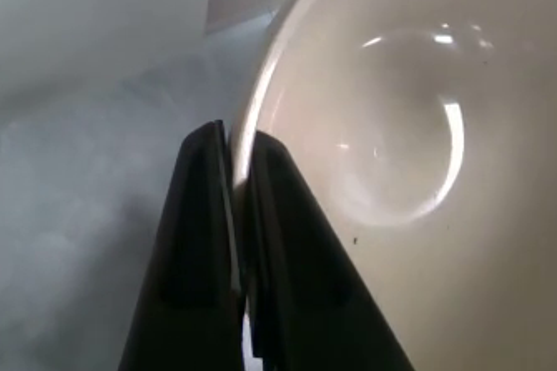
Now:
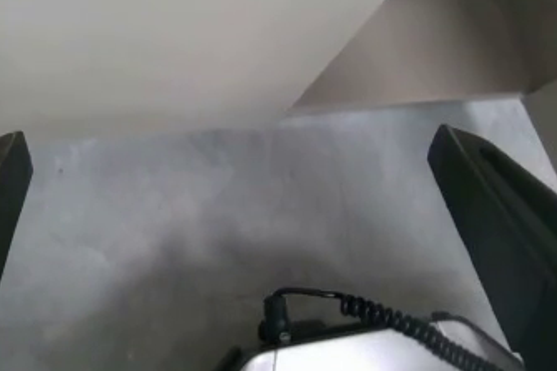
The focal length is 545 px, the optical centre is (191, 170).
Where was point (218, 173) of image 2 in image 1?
[164, 115]
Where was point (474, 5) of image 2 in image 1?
out of view
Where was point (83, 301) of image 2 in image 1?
[57, 289]
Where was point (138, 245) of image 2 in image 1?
[98, 216]
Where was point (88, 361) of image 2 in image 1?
[79, 346]
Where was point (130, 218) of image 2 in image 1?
[82, 190]
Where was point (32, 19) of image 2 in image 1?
out of view
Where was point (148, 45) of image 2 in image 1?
out of view
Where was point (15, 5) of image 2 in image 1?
out of view
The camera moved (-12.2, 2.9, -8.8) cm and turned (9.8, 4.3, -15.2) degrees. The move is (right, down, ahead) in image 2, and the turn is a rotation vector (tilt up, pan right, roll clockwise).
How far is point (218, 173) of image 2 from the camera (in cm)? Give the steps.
Match in image 1: (164, 115)
Lens distortion: small
Without the rotation = (164, 115) rotated by (-9.8, -4.3, 15.2) degrees = (126, 197)
Disparity in x = 126 - 218 = -92 px
Pixels from centre = 126 - 191 = -65 px
Depth = (focal length × move right - pixels from centre × move ahead) / disparity = (545 × (-12.2) - (-65) × (-8.8)) / (-92) = (-6649 - 572) / (-92) = -7221 / (-92) = 78.5 cm
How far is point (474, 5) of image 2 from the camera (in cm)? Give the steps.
Match in image 1: out of view, so can't triangulate
Depth by eye ≈ 77.2 cm
